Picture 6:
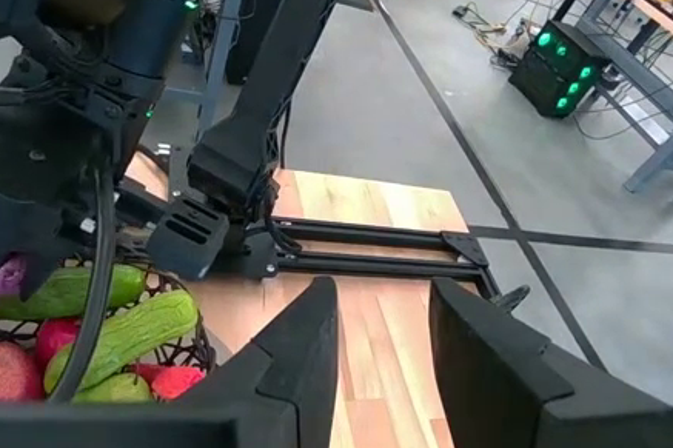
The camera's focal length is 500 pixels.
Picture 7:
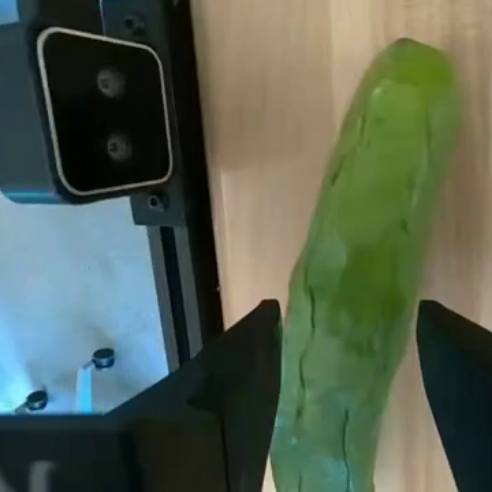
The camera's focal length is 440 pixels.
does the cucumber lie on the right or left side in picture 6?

left

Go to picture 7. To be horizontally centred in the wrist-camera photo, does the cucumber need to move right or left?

left

